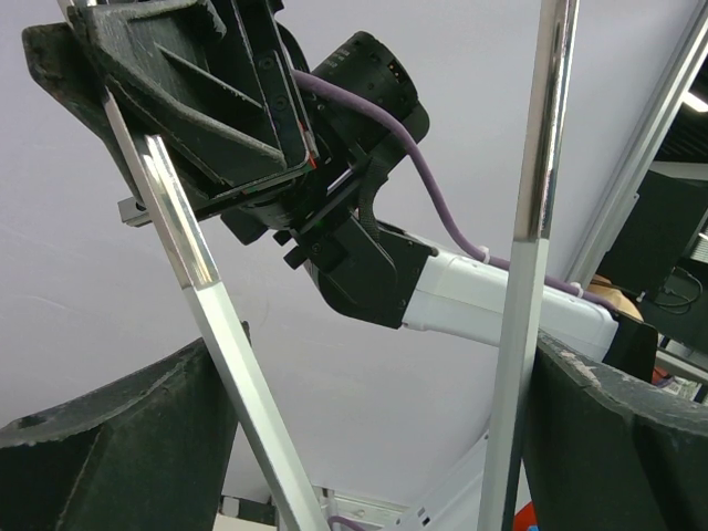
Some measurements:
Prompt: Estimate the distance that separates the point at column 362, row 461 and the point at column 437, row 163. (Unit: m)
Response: 0.463

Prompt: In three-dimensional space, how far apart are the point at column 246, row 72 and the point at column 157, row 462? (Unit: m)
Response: 0.146

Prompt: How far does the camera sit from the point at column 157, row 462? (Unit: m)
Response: 0.085

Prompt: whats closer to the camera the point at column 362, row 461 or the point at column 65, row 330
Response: point at column 65, row 330

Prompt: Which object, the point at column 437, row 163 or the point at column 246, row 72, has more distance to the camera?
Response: point at column 437, row 163

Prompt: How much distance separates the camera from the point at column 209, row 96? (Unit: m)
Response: 0.157

